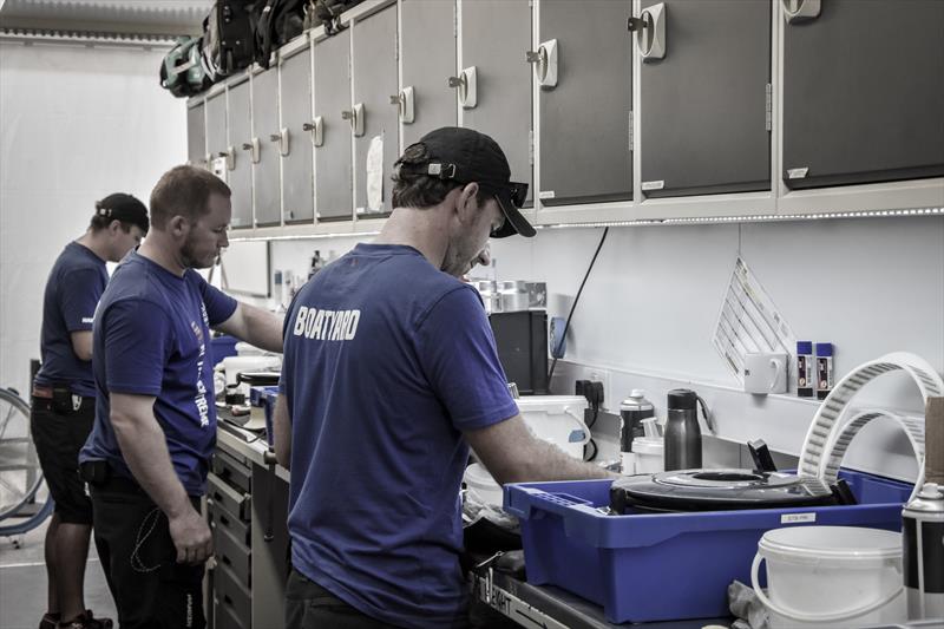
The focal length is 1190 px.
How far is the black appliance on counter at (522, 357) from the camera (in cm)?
322.5
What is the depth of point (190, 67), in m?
6.035
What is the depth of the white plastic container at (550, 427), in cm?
297.3
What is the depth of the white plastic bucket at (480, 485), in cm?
254.5
